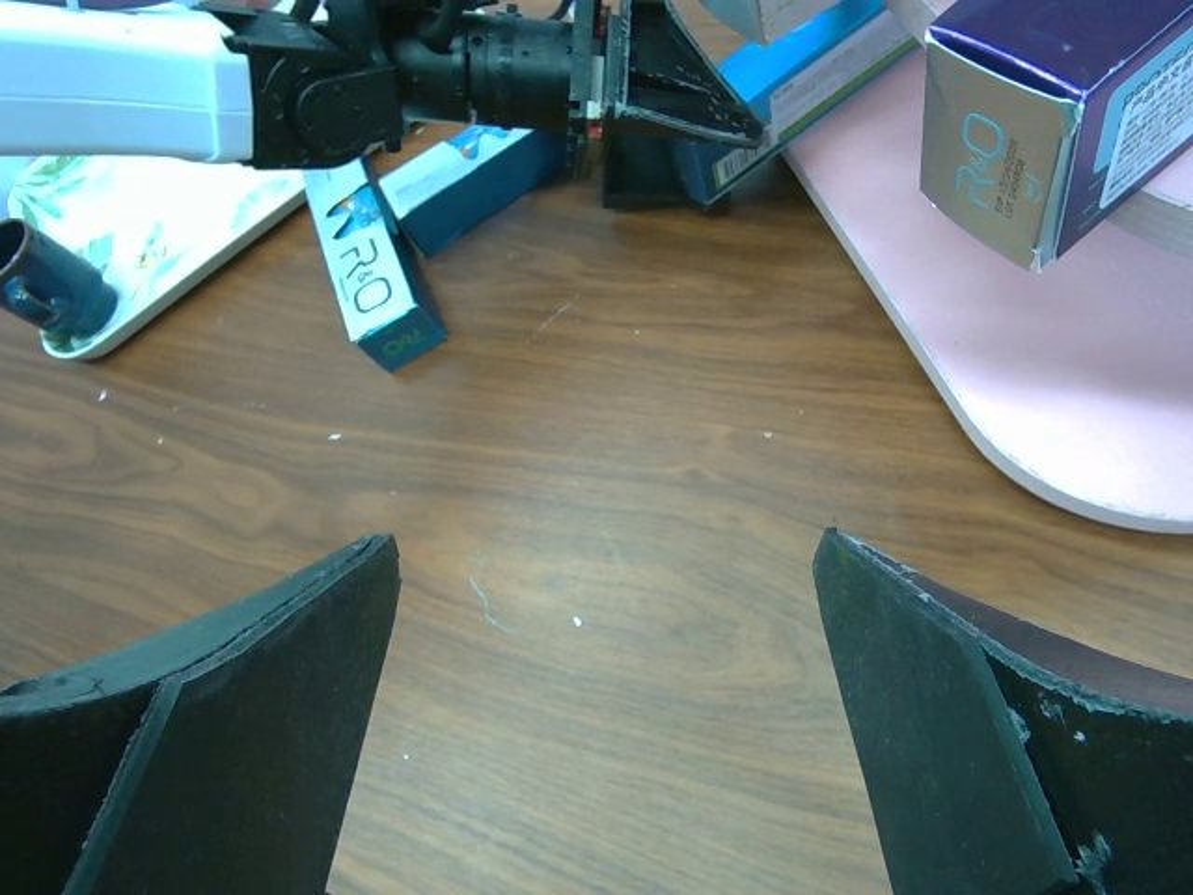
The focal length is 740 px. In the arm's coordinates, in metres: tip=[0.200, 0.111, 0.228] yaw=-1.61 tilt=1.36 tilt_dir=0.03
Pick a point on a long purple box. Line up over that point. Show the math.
Long purple box: pixel (1057, 103)
Spot straight below the gripper: (747, 706)
Gap right in the picture ≈ 0.097 m
Gap up in the picture ≈ 0.074 m
Picture right, in the arm's axes = (cos(yaw), sin(yaw)) = (cos(-1.61), sin(-1.61)) = (-0.039, -0.999)
Picture up, in the arm's axes = (-sin(yaw), cos(yaw)) = (0.999, -0.039)
Move = gap right × picture right + gap up × picture up = 0.097 × (-0.039, -0.999) + 0.074 × (0.999, -0.039) = (0.070, -0.100) m
Goal = tip + move = (0.200, 0.111) + (0.070, -0.100) = (0.270, 0.011) m
Length of the move = √(0.070² + (-0.100)²) = 0.122 m
Lined up to begin with (within 0.02 m)? 0.122 ≥ 0.02, so no
